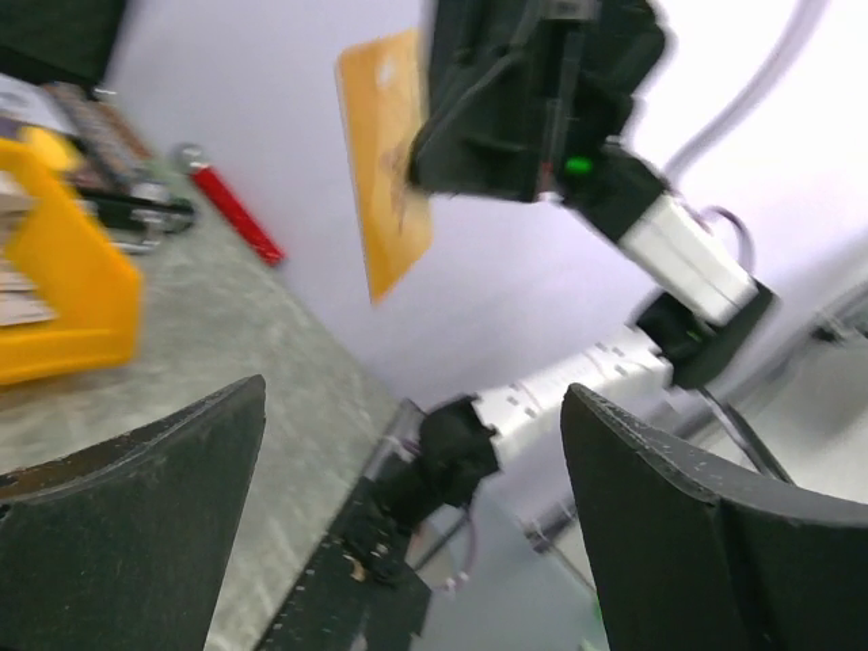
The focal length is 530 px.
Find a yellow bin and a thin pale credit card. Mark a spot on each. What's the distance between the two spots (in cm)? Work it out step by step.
Yellow bin: pixel (86, 278), depth ≈ 39.6 cm
Thin pale credit card: pixel (377, 71), depth ≈ 17.2 cm
Difference across the image ≈ 24.7 cm
Depth difference = 39.6 - 17.2 = 22.4 cm
Total distance = √(difference across the image² + depth difference²) = √(24.7² + 22.4²) = 33.3 cm
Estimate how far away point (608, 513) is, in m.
0.108
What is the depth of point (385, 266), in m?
0.197
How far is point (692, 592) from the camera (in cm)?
7.3
